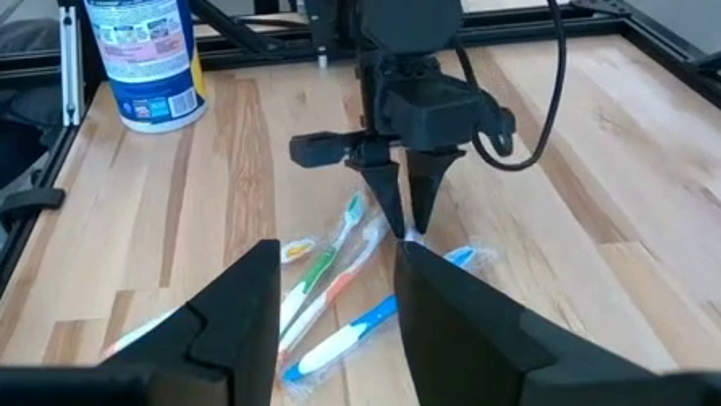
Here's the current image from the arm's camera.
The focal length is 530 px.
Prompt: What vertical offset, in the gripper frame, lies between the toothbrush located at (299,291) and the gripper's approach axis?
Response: down 17.7 cm

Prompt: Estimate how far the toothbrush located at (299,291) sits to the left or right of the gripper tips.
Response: left 0.2 cm

